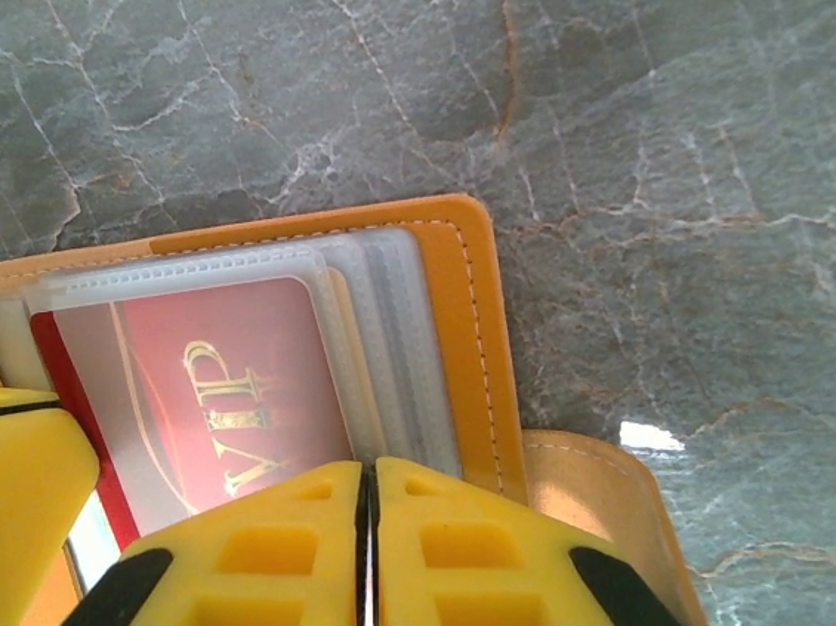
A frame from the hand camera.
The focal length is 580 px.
- Splitting the image down the middle, would the left piece hold less or more of the red credit card at pixel column 213, row 391 than the right piece? Format: JSON
- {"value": "more"}
- For the quickest grab of the red credit card at pixel column 213, row 391, should the gripper parked at the right or left edge of the picture be used? Format: JSON
- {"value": "left"}
